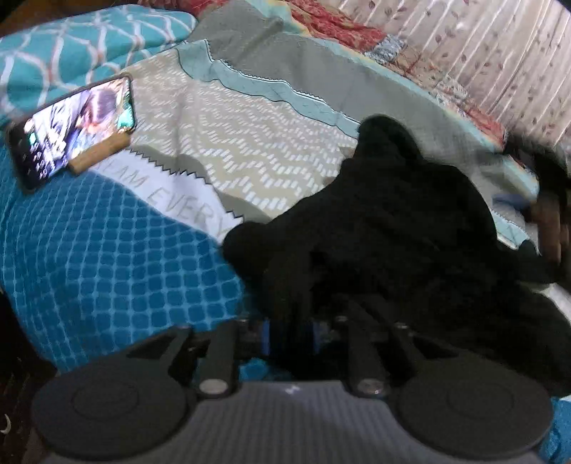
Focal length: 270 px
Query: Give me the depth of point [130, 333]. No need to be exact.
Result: 13cm
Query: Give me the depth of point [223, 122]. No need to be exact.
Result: 32cm
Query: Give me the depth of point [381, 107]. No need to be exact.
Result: 53cm
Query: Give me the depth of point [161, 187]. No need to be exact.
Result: 21cm
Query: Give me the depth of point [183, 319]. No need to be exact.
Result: 15cm
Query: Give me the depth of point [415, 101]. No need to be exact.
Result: 54cm
